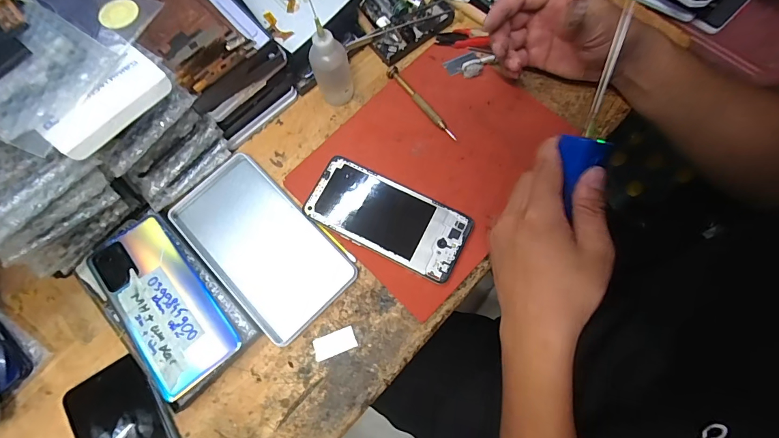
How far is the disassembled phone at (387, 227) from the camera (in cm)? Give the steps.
Edges: (315, 185), (459, 255)
Real size across the view ≈ 15.7 cm
Size in the image = √((459 - 315)² + (255 - 185)²) = 160 px
Focal length ≈ 380 px
Distance = focal length · real size / size in the image = 380 · 15.7 / 160 = 37.3 cm
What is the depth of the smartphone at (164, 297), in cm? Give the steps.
Edges: (115, 237), (207, 376)
Real size across the view ≈ 15.3 cm
Size in the image = √((207 - 115)² + (376 - 237)²) = 167 px
Distance = focal length · real size / size in the image = 380 · 15.3 / 167 = 34.8 cm
